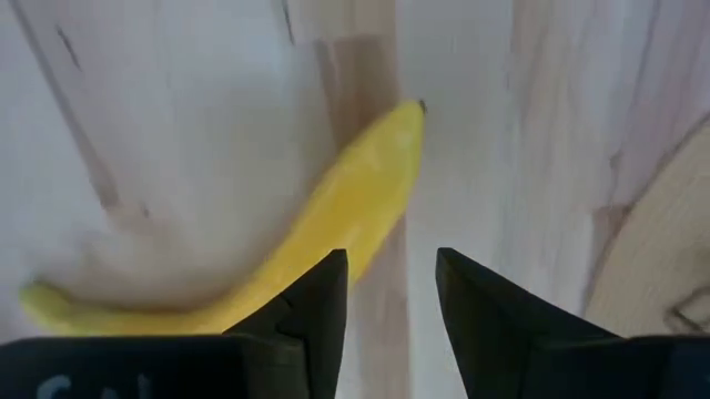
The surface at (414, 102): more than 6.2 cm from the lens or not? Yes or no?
Yes

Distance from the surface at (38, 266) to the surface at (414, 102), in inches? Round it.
Approx. 7 in

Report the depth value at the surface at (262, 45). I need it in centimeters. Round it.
Approx. 13 cm

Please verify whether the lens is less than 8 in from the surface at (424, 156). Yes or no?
Yes

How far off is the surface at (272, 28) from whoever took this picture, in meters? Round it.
Approx. 0.13 m

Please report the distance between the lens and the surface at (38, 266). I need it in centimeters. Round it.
Approx. 17 cm

